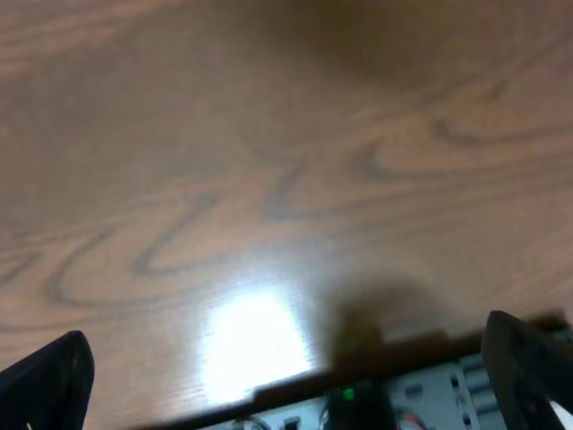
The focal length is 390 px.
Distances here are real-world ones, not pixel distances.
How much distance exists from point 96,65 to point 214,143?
0.462 ft

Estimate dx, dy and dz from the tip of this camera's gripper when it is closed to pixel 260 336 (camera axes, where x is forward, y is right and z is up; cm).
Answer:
(27.8, -2.2, -8.2)

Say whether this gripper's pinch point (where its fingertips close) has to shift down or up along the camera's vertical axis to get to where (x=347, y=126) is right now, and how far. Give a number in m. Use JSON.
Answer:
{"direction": "up", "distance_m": 0.116}

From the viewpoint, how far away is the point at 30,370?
6.9 cm

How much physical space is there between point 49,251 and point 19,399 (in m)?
0.372

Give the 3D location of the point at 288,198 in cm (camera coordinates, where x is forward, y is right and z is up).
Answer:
(36.4, 0.1, 1.5)

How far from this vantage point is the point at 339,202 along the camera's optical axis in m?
0.362

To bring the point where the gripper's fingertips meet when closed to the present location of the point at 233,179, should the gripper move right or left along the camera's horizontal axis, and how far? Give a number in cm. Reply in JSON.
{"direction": "left", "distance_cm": 4.8}

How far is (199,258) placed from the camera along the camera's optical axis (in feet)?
1.224

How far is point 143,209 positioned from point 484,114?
1.077 feet

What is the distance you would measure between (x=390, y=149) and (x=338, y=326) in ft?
0.563

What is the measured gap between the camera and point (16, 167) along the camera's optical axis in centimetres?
38.0

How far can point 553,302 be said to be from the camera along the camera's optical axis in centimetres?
35.4

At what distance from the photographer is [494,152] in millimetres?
351

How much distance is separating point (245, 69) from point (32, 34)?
0.711 ft

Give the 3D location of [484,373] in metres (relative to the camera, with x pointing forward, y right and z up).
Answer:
(0.090, 0.046, -0.037)

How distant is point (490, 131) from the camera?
1.149 ft

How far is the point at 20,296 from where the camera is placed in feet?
1.268

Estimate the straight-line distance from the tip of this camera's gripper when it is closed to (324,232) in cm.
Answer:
27.2

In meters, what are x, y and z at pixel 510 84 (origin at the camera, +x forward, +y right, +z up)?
(0.347, 0.199, 0.116)

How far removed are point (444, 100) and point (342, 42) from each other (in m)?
0.107

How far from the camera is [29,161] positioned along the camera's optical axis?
37.8 centimetres
